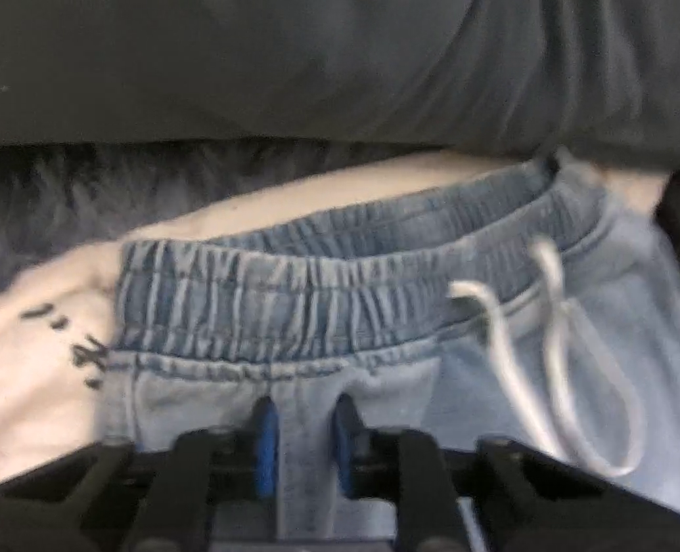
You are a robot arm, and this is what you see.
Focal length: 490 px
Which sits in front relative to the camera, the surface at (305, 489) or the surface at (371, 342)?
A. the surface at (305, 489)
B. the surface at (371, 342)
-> A.
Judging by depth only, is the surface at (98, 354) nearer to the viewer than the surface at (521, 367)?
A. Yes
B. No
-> A.
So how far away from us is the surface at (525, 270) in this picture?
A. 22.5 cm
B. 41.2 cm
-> A.
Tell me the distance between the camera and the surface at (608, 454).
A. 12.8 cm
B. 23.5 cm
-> B.
